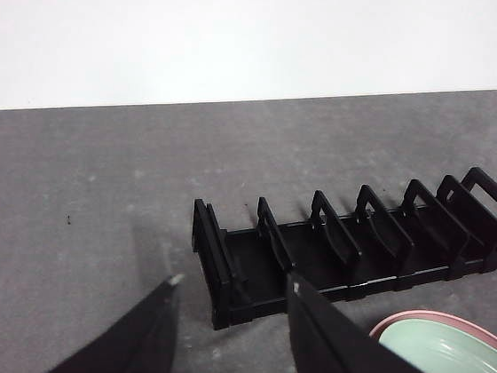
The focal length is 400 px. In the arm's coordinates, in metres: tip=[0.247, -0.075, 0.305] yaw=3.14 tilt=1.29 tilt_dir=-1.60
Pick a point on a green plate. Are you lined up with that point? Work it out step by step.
Green plate: at (449, 354)
Spot straight below the gripper: below the image
Error right in the image ≈ 0.250 m
Error up in the image ≈ 0.157 m
Image right, in the arm's axes = (cos(yaw), sin(yaw)) = (cos(3.14), sin(3.14)) = (-1.000, 0.002)
Image up, in the arm's axes = (-sin(yaw), cos(yaw)) = (-0.002, -1.000)
Move = error right × image right + error up × image up = 0.250 × (-1.000, 0.002) + 0.157 × (-0.002, -1.000) = (-0.250, -0.157) m
New position = tip + move = (0.247, -0.075) + (-0.250, -0.157) = (-0.003, -0.232) m
Distance to move = √((-0.250)² + (-0.157)²) = 0.295 m
Lined up (within 0.02 m)? 0.295 ≥ 0.02, so no
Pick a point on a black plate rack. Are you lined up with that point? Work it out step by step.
Black plate rack: at (342, 253)
Spot straight below the gripper: below the image
Error right in the image ≈ 0.146 m
Error up in the image ≈ 0.253 m
Image right, in the arm's axes = (cos(yaw), sin(yaw)) = (cos(3.14), sin(3.14)) = (-1.000, 0.002)
Image up, in the arm's axes = (-sin(yaw), cos(yaw)) = (-0.002, -1.000)
Move = error right × image right + error up × image up = 0.146 × (-1.000, 0.002) + 0.253 × (-0.002, -1.000) = (-0.147, -0.253) m
New position = tip + move = (0.247, -0.075) + (-0.147, -0.253) = (0.100, -0.328) m
Distance to move = √((-0.147)² + (-0.253)²) = 0.293 m
Lined up (within 0.02 m)? 0.293 ≥ 0.02, so no
